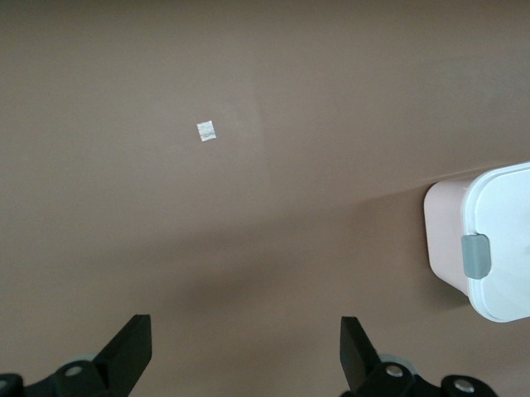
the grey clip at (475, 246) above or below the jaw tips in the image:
Above
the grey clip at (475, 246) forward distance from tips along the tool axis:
29 cm
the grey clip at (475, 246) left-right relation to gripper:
Right
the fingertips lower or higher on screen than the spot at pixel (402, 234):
Lower
